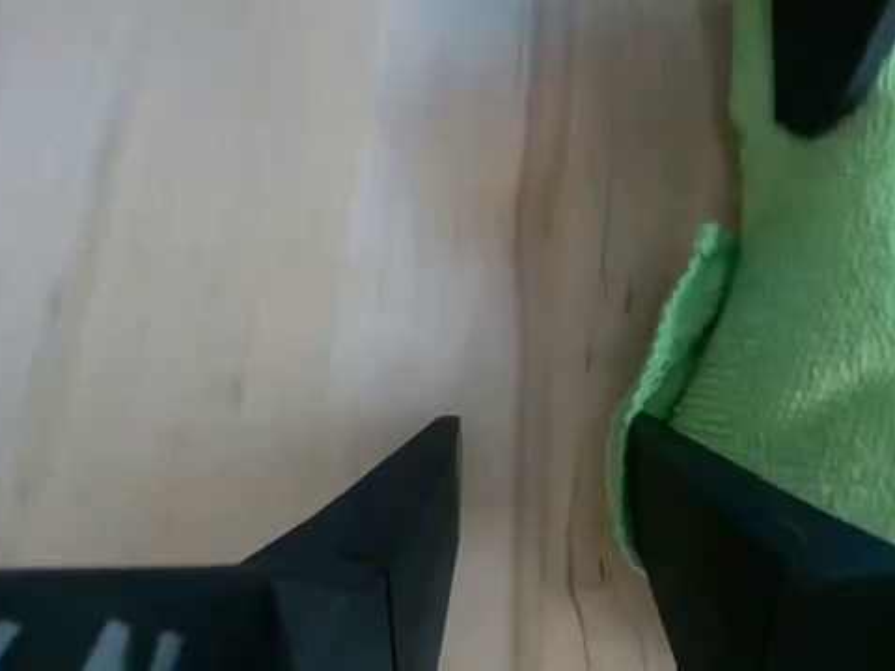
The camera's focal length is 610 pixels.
gripper tip distance to the unrolled light green microfibre towel at pixel (828, 362) (centimetres): 5.0
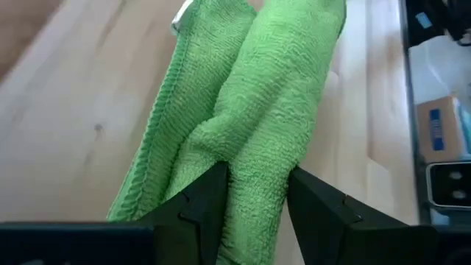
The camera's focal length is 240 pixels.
gripper tip distance to the green towel at pixel (232, 115) (centimetres): 3.1
